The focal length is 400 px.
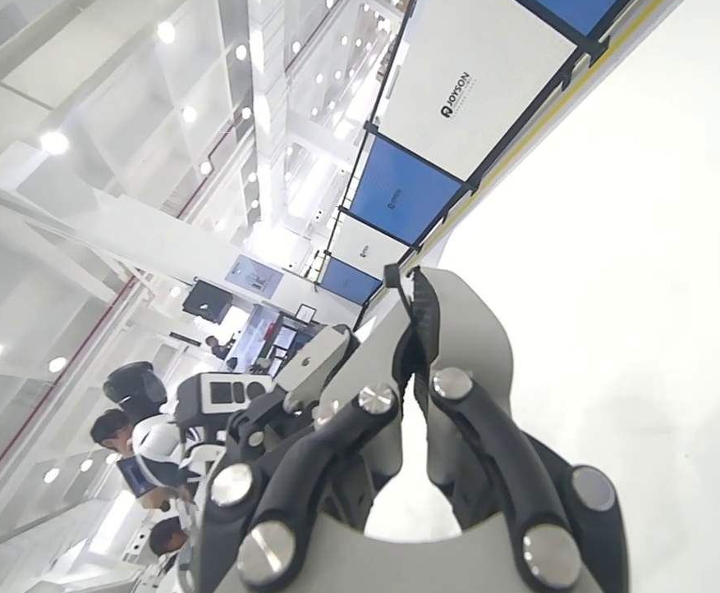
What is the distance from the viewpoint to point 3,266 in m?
5.67

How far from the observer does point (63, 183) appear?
17.369 feet

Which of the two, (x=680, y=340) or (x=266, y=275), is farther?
(x=266, y=275)

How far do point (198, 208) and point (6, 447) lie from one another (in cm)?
472.0

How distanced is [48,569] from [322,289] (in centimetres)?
635.1

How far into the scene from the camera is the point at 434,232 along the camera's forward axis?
12.751 ft

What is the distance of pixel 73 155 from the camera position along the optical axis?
18.743ft

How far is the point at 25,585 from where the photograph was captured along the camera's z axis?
666.2 centimetres

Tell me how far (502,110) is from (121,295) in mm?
6877

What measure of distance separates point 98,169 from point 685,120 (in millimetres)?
7241

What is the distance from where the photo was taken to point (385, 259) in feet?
15.51

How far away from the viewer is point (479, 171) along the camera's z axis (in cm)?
295.7

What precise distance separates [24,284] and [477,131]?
6.51 m

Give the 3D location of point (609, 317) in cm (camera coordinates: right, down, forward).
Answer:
(16.8, 1.4, 22.1)

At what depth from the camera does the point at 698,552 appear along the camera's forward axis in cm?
12.3

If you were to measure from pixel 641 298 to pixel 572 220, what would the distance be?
0.13m

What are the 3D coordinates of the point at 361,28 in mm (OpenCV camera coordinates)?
(138, -5328, 7447)

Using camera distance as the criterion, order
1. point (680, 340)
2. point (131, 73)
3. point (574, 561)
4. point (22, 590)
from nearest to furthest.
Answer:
1. point (574, 561)
2. point (680, 340)
3. point (131, 73)
4. point (22, 590)

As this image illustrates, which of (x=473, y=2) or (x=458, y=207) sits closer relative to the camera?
(x=473, y=2)

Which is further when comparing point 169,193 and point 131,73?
point 169,193

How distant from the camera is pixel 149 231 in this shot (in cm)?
586.4

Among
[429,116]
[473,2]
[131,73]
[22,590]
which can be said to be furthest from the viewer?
[22,590]

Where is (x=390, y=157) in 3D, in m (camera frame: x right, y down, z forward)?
(0.319, -1.223, 3.260)
